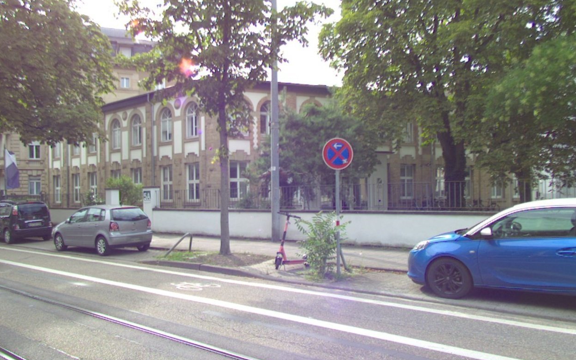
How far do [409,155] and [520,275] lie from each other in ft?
82.2

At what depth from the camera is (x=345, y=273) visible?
30.2 ft

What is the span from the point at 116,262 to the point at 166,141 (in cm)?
1720

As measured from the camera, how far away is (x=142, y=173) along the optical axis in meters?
29.3

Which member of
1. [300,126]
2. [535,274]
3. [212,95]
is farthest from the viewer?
[300,126]

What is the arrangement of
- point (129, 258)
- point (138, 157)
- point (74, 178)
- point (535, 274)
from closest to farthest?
point (535, 274), point (129, 258), point (138, 157), point (74, 178)

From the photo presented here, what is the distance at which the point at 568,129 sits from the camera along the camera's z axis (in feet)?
55.5

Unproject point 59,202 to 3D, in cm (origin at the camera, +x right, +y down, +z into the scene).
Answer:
(-1887, 180, 3621)

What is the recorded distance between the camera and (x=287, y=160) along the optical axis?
64.6 ft

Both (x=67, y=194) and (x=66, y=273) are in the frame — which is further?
(x=67, y=194)

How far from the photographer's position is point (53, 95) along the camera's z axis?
22361 millimetres

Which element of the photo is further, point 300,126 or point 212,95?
point 300,126

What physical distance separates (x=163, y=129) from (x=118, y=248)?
55.0 feet

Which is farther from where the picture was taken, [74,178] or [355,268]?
[74,178]

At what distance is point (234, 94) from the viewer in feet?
36.1

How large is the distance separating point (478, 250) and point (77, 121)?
17.6 meters

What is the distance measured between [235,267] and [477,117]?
15.1 m

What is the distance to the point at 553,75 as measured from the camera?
51.9 ft

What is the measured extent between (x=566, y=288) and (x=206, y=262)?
22.3ft

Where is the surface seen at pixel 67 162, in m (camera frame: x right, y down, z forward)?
(-17.52, -1.33, 35.11)

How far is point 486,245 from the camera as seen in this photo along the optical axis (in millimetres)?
7080

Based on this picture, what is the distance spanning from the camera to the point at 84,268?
10.3 metres

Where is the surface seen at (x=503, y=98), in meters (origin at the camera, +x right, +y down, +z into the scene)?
(7.48, -2.74, 17.24)
